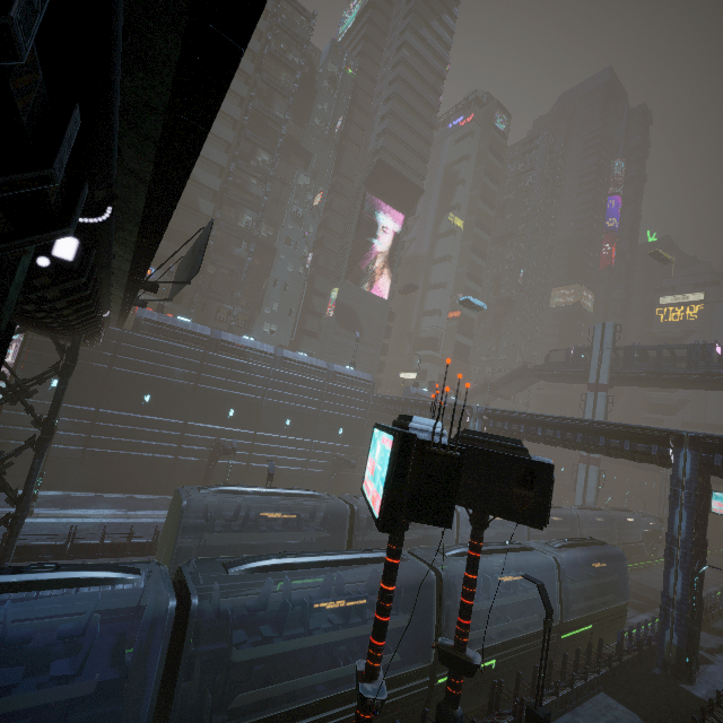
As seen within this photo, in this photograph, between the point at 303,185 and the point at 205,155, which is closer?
the point at 205,155

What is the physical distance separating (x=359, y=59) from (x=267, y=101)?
68.3ft

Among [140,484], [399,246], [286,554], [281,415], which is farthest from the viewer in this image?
[399,246]

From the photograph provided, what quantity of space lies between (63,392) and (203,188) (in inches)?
1277

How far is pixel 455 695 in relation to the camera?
742 cm

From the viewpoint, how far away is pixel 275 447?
33938 mm

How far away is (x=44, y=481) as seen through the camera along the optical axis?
24734 mm

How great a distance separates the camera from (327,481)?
121 feet

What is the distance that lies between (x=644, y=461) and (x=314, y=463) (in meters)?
26.5

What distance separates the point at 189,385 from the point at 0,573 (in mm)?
24048

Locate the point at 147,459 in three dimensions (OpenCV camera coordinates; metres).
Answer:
(-16.60, 7.58, 28.03)

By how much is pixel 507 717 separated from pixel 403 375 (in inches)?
2597

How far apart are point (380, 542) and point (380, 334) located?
3627 centimetres

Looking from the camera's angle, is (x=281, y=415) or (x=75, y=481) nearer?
(x=75, y=481)

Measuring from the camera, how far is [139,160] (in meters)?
4.74

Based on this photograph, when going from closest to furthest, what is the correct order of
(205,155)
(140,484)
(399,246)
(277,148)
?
(140,484) < (205,155) < (277,148) < (399,246)

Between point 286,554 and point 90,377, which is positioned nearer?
point 286,554

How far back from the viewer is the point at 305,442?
35.8 metres

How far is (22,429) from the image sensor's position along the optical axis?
23.9 metres

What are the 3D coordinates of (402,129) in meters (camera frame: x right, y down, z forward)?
(6.16, -34.70, 54.03)

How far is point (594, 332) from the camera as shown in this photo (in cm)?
4700

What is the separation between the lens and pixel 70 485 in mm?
25531

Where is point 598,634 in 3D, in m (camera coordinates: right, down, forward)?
(12.32, 14.20, 18.81)
